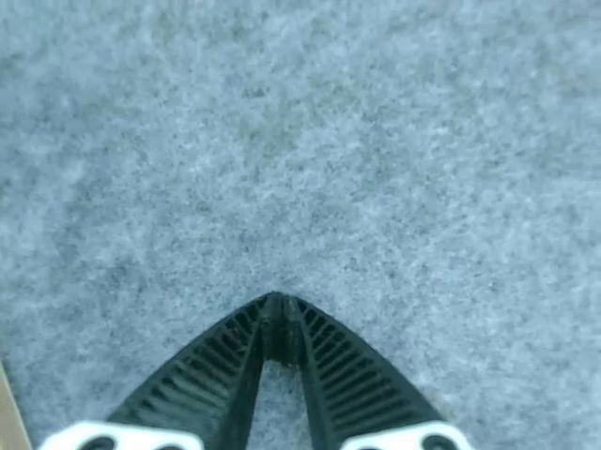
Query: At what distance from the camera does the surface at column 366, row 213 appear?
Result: 4.5 in from the camera.
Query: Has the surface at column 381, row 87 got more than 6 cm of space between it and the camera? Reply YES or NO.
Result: YES.
